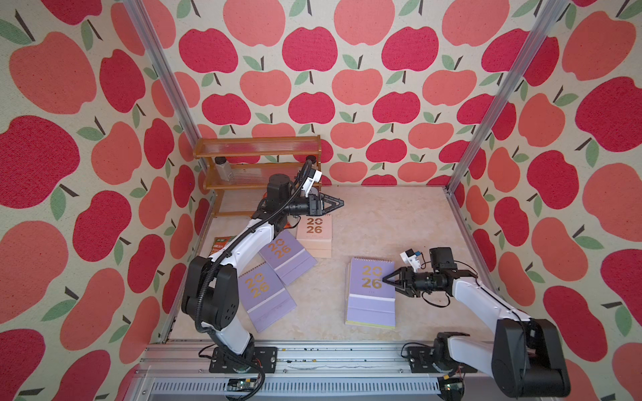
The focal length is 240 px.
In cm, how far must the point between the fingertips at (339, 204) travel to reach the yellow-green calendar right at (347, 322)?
38.6
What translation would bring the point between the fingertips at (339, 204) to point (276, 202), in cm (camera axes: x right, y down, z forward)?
-17.9, -0.4, -9.3
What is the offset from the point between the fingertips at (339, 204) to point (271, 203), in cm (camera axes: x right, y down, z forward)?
-19.6, -0.3, -8.4
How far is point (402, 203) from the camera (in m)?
1.168
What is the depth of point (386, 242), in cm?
103.4
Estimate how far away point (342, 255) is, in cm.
99.9
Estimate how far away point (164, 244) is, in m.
0.857
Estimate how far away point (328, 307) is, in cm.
85.9
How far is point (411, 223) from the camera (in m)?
1.094
